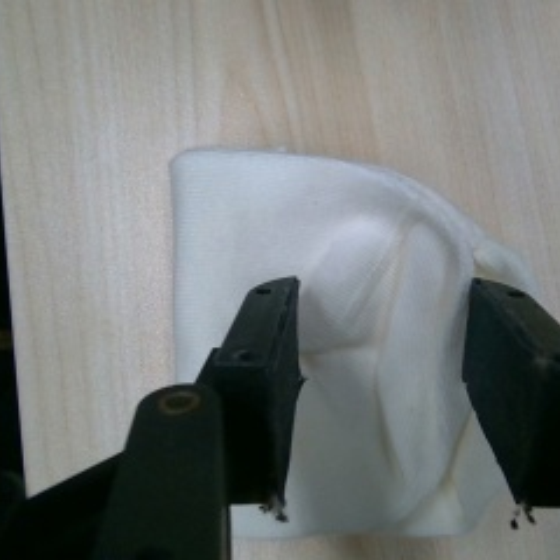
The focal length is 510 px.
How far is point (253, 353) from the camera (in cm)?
7.3
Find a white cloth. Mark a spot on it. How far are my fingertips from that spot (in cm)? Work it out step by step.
Where the fingertips would meet: pixel (373, 309), depth ≈ 11.2 cm
White cloth: pixel (325, 220), depth ≈ 11.0 cm
Ahead = object depth - fingertip depth = 11.0 - 11.2 = -0.2 cm
Right of the fingertips ≈ -1.0 cm
Down from the fingertips ≈ -1.9 cm
Straight-line distance = sqrt(ahead^2 + right^2 + down^2) = sqrt((-0.2)^2 + (-1.0)^2 + (-1.9)^2) = 2.2 cm
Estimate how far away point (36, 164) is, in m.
0.144
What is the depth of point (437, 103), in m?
0.144
